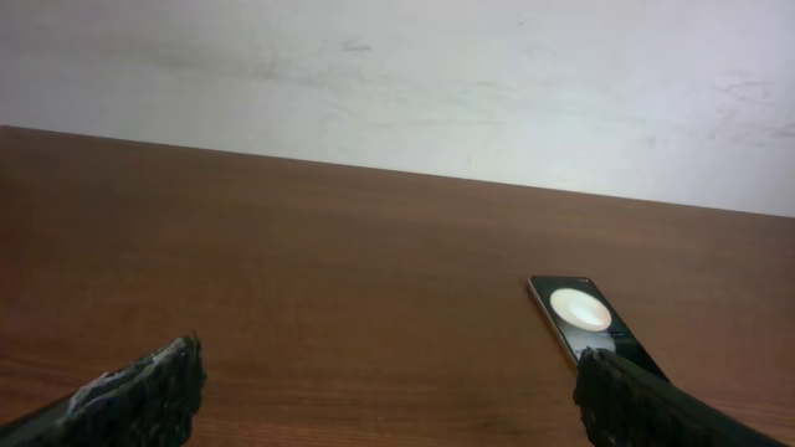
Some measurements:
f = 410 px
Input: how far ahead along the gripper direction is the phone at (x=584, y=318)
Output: 23.0 cm
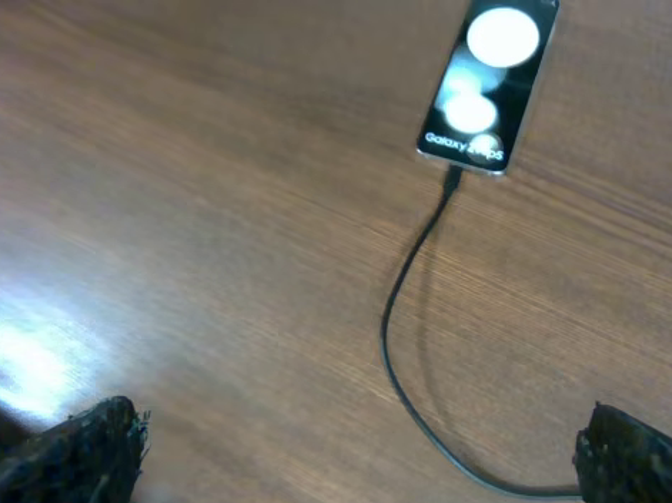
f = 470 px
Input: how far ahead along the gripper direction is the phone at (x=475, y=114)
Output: 30.6 cm
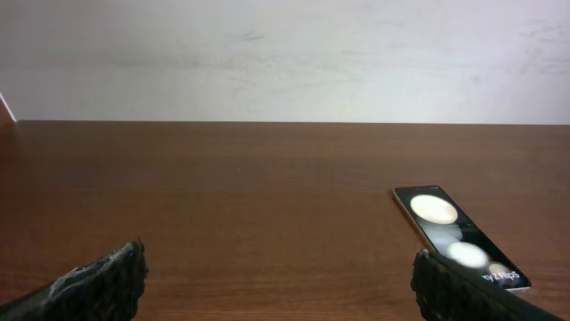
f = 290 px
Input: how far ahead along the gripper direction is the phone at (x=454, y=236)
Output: 19.3 cm
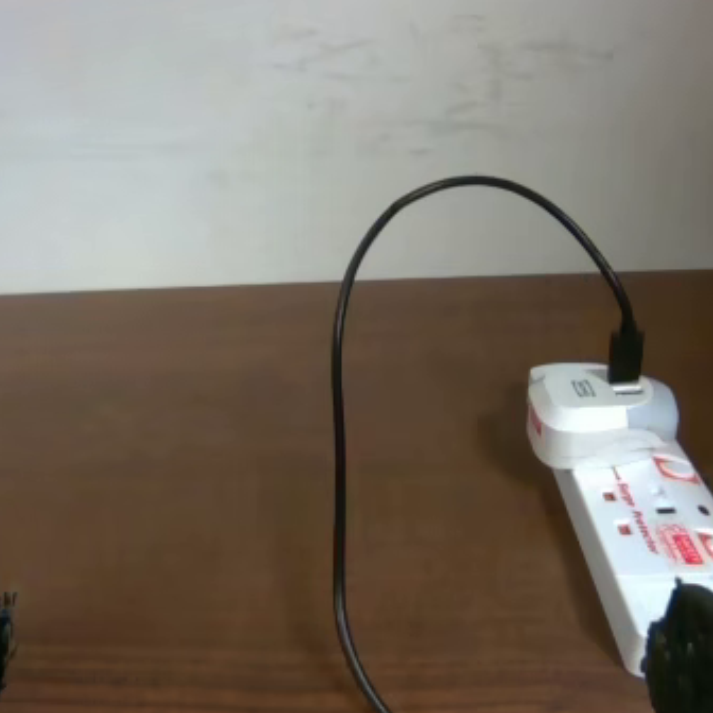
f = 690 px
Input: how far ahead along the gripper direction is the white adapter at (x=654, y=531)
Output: 18.4 cm
